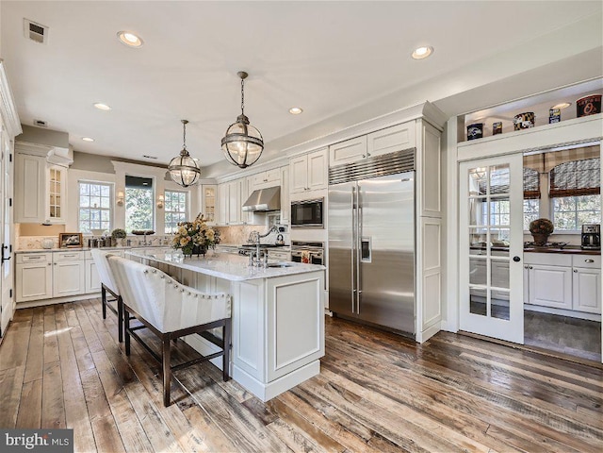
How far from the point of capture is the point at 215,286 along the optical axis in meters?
2.69

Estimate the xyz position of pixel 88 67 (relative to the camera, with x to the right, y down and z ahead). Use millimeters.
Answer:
(-2101, -1563, 2811)

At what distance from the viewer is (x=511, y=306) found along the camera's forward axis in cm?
311

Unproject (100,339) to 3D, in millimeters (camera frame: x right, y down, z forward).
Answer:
(-2340, 1310, 3320)

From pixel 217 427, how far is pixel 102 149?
19.6 ft

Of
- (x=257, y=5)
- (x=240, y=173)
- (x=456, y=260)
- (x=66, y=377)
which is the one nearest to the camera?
(x=257, y=5)

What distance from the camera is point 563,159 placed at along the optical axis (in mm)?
4680

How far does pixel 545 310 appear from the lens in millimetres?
4262

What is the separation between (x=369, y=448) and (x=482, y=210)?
282 cm

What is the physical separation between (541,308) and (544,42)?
3713mm

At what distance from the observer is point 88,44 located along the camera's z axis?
2465 mm

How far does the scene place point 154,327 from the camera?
2.20m

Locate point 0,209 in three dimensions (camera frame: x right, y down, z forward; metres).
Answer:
(-3.24, -0.18, 3.08)

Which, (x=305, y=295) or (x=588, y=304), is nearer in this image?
(x=305, y=295)

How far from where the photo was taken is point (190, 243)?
3252mm

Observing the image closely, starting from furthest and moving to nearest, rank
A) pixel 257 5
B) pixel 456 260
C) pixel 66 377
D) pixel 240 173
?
pixel 240 173 → pixel 456 260 → pixel 66 377 → pixel 257 5

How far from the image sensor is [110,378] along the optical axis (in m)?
2.41

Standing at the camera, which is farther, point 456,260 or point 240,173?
point 240,173

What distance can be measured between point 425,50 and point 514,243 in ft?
7.22

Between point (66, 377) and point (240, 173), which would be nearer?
point (66, 377)

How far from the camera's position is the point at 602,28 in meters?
2.11

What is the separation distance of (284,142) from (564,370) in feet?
15.0

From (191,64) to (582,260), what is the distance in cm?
539
